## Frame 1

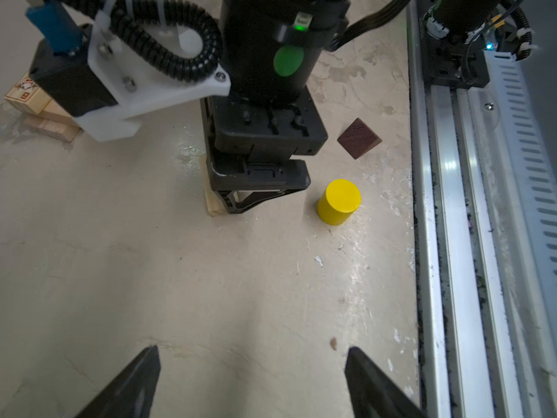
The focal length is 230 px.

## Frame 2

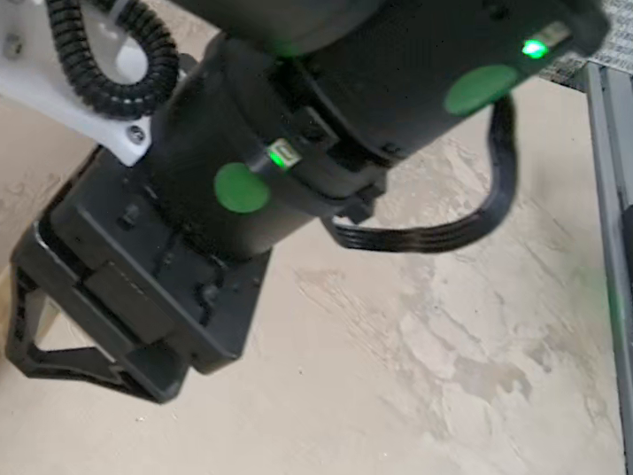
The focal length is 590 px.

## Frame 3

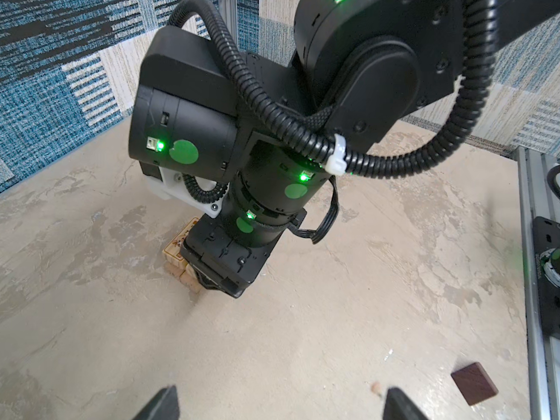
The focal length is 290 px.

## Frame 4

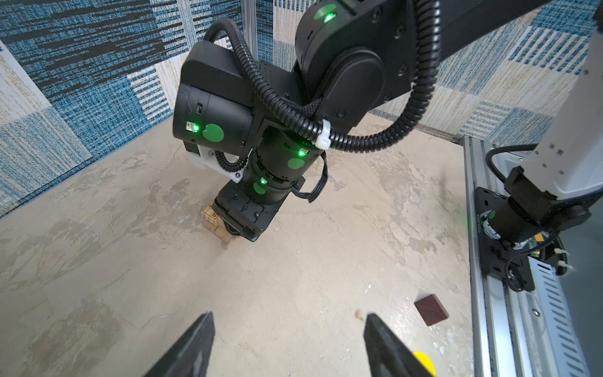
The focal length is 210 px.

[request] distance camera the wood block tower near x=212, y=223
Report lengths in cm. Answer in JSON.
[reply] {"estimate_cm": 33.8}
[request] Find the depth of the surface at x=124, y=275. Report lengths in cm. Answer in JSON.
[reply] {"estimate_cm": 30.5}
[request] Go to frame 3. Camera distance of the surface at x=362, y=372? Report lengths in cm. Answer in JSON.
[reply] {"estimate_cm": 30.7}
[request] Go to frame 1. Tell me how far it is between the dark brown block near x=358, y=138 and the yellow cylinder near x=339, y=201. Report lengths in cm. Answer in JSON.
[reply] {"estimate_cm": 8.7}
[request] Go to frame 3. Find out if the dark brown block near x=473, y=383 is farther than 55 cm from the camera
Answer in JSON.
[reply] {"estimate": false}
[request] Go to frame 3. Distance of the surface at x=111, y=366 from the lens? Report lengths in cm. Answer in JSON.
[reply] {"estimate_cm": 29.3}
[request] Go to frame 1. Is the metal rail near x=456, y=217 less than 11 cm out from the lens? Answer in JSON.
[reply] {"estimate": false}
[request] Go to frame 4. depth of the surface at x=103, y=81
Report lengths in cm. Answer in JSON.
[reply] {"estimate_cm": 43.1}
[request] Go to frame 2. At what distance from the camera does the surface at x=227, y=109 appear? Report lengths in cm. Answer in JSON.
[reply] {"estimate_cm": 15.8}
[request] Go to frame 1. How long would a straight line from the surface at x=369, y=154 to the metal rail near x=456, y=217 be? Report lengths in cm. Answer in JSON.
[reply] {"estimate_cm": 9.8}
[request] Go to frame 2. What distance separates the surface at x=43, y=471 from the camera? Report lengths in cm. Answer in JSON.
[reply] {"estimate_cm": 29.4}
